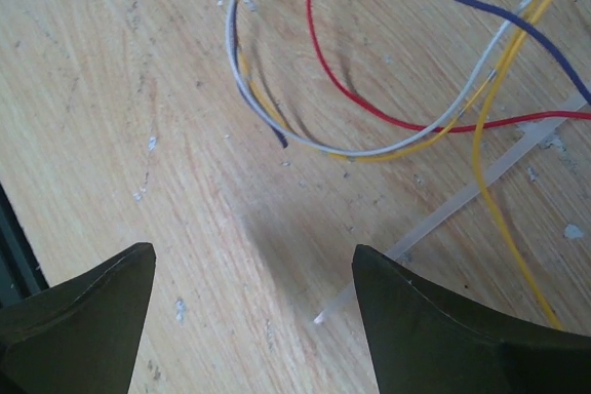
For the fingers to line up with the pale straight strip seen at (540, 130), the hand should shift 4 in to the right.
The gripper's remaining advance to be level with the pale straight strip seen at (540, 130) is 1 in.
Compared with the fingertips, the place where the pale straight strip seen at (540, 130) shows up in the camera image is higher.
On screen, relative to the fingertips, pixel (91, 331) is lower.
